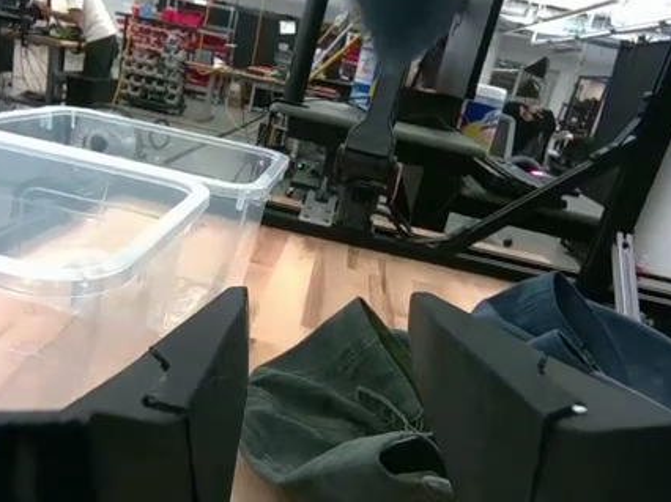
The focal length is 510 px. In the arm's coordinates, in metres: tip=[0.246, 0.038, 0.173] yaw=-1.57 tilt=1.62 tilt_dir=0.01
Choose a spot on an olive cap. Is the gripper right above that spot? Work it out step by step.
Olive cap: at (333, 409)
Where the gripper would land: below the picture
Gap right in the picture: about 0.056 m
Gap up in the picture: about 0.213 m
Picture right, in the arm's axes = (cos(yaw), sin(yaw)) = (cos(-1.57), sin(-1.57)) = (0.001, -1.000)
Picture up, in the arm's axes = (-sin(yaw), cos(yaw)) = (1.000, 0.001)
Move = gap right * picture right + gap up * picture up = 0.056 * (0.001, -1.000) + 0.213 * (1.000, 0.001) = (0.213, -0.056) m
Target = tip + move = (0.246, 0.038) + (0.213, -0.056) = (0.459, -0.018) m
Distance to move = sqrt(0.213^2 + (-0.056)^2) = 0.220 m
Lined up (within 0.02 m)? 0.220 >= 0.02, so no
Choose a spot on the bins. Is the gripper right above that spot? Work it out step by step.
Bins: at (19, 235)
Where the gripper would land: below the picture
Gap right in the picture: about -0.228 m
Gap up in the picture: about 0.325 m
Picture right, in the arm's axes = (cos(yaw), sin(yaw)) = (cos(-1.57), sin(-1.57)) = (0.001, -1.000)
Picture up, in the arm's axes = (-sin(yaw), cos(yaw)) = (1.000, 0.001)
Move = gap right * picture right + gap up * picture up = -0.228 * (0.001, -1.000) + 0.325 * (1.000, 0.001) = (0.325, 0.228) m
Target = tip + move = (0.246, 0.038) + (0.325, 0.228) = (0.571, 0.266) m
Distance to move = sqrt(0.325^2 + 0.228^2) = 0.397 m
Lined up (within 0.02 m)? 0.397 >= 0.02, so no
